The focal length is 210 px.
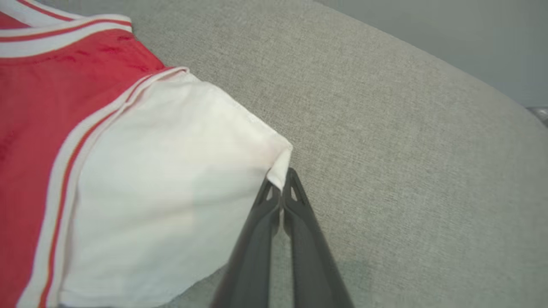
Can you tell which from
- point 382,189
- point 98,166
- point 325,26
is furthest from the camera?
point 325,26

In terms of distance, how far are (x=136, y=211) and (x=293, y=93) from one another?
0.447 feet

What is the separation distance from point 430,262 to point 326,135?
126 millimetres

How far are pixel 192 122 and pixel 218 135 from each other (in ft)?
0.065

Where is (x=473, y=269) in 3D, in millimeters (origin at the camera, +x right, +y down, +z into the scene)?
(162, 95, 161)

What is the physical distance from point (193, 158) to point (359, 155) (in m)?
0.122

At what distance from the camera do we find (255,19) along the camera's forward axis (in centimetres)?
18.0

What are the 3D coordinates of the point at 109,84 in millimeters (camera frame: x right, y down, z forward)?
(-114, -48, 144)

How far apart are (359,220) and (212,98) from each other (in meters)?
0.137

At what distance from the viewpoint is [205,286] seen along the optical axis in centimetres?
13.1

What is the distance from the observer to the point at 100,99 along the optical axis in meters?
0.139

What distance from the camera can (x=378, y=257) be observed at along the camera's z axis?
15.0 centimetres

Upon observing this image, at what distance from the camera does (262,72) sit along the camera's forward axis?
0.549ft

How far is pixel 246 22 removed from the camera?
17.8cm

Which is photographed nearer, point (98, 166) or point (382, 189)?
point (98, 166)

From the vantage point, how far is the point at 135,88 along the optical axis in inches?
5.61

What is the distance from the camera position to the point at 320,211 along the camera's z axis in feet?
0.493

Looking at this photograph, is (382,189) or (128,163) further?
(382,189)

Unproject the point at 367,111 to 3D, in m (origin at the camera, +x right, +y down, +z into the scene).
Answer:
(0.079, -0.034, 0.173)

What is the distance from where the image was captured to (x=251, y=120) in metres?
0.143

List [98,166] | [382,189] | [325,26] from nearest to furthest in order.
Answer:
[98,166] → [382,189] → [325,26]

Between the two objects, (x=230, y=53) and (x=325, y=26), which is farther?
(x=325, y=26)

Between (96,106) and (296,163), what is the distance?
0.142 meters
